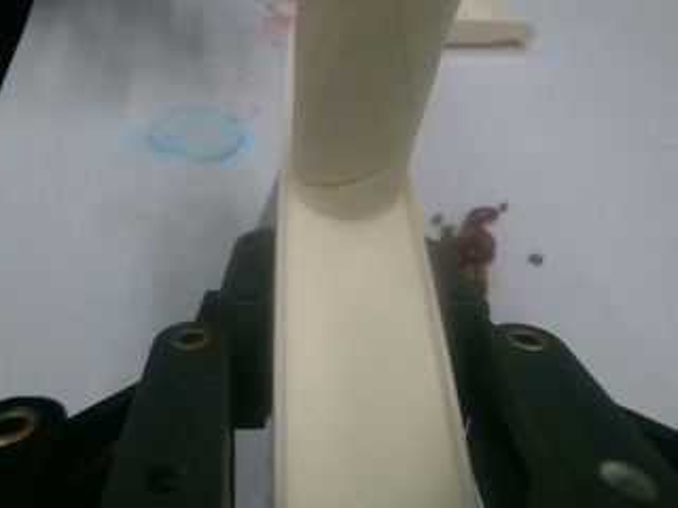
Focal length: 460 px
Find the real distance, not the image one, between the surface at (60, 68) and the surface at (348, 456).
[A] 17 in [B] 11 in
B
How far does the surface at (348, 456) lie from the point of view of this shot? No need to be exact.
3 in.
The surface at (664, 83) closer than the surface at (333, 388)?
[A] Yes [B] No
B
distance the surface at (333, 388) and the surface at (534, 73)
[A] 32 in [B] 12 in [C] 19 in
B
